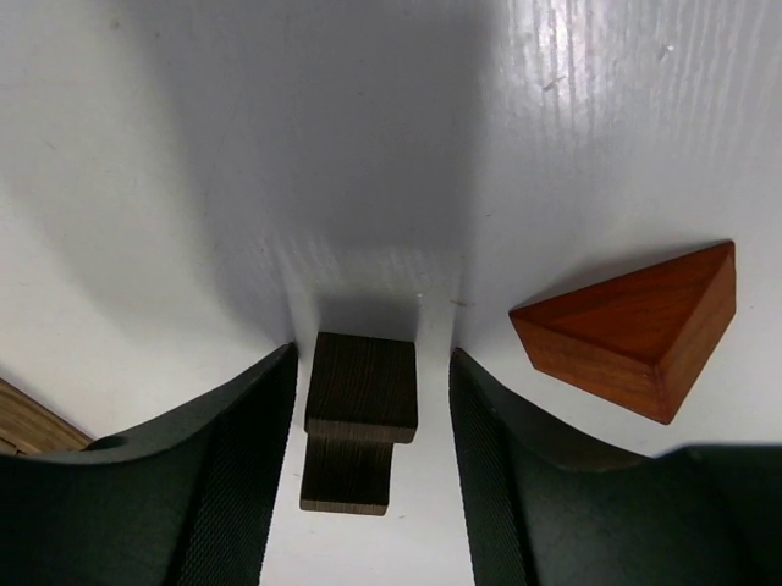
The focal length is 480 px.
**Which direction, as seen by the camera, would carry the reddish-brown wooden block at column 631, row 338 toward the dark brown block at column 362, row 399 rather than away from it: right or left?**
left

**Which side of the reddish-brown wooden block at column 631, row 338 do I nudge, left or right, so it ends up closer to the middle of the image?**
right

